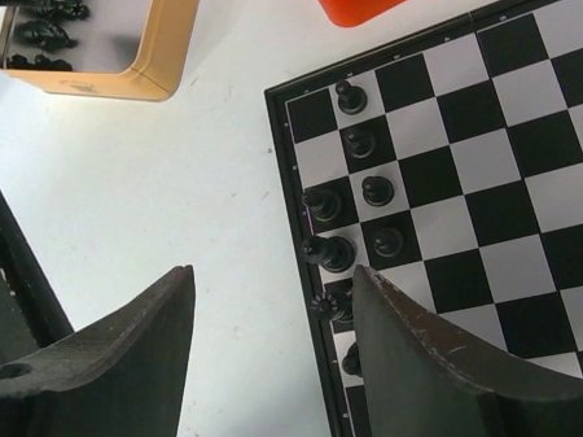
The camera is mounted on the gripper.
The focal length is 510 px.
Which side of the image is free of the board located at column 525, row 119, right or left? left
Are both of these false from the camera's view: 'the black pawn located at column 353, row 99 is right of the gripper' and 'the gripper is left of the black pawn'? no
A stop to keep the black pawn from being dragged toward the gripper should go on which side of the black pawn, right or left, in the camera's view? left
To tow the board located at column 525, row 119 toward the nearer side edge of the picture, do you pull it right? yes
